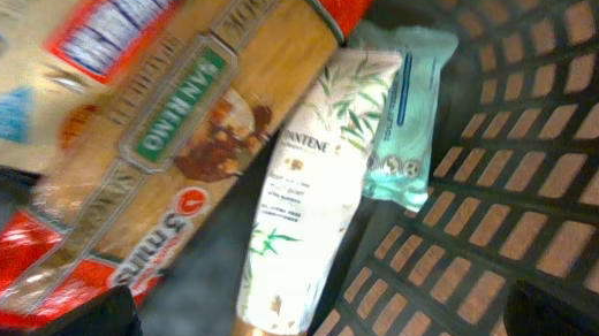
In the camera view, does sliding the snack packet at (127, 196) away from the small teal packet at (426, 45) mean moving it right or left?
left

The arm must reach the small teal packet at (426, 45), starting from the snack packet at (127, 196); which direction across the image is that, right or left?
right

